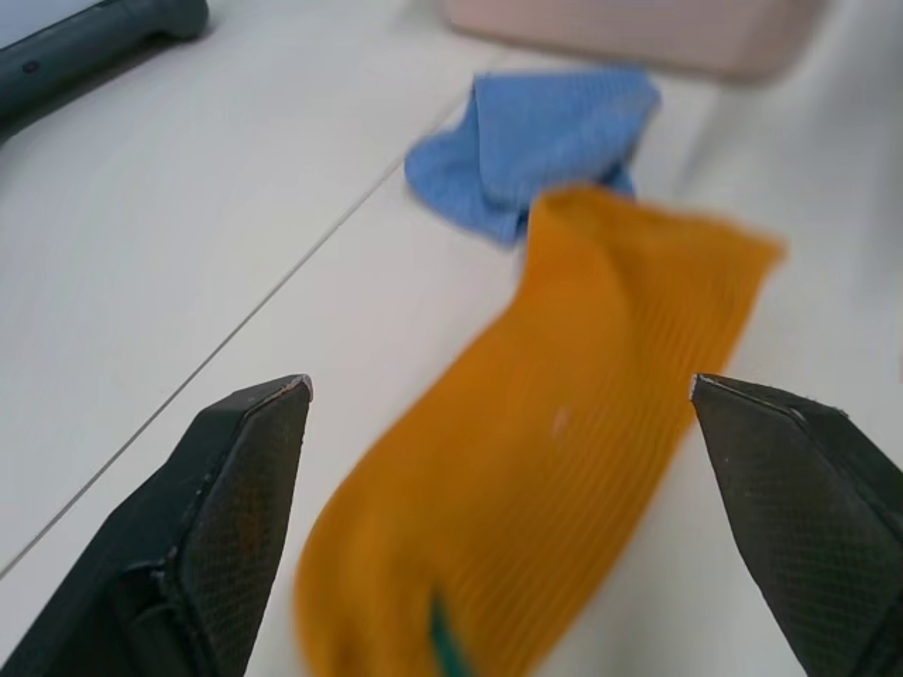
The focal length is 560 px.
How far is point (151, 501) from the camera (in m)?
0.062
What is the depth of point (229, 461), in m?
0.067
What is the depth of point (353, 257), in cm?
25.3
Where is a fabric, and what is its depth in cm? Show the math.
Position in the image: (490, 511)
Opposite edges: (436, 384), (637, 523)
Span in the image = √((637 - 436)² + (523 - 384)²) = 244 px
True span ≈ 8.0 cm
Distance from the camera = focal length · true span / span in the image = 560 · 8.0 / 244 = 18.4 cm
